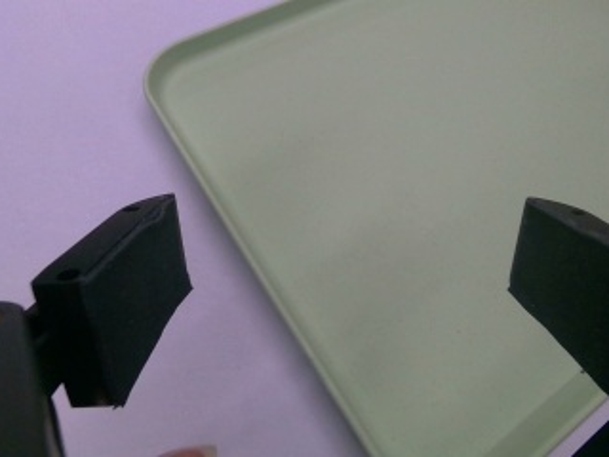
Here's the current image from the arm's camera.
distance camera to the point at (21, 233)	0.201 m
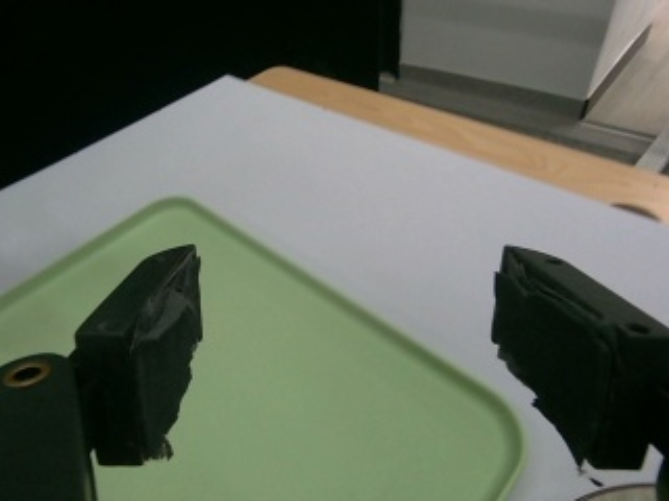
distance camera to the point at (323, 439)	0.276 m
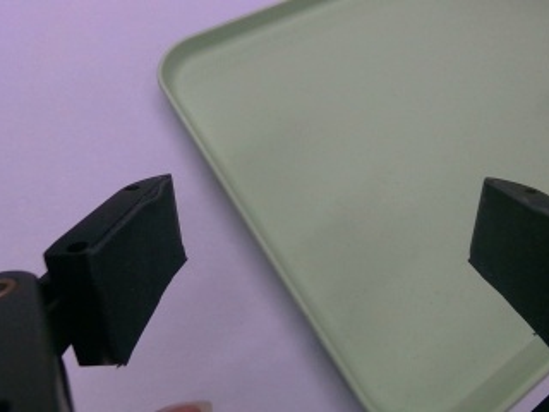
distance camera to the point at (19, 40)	0.274 m
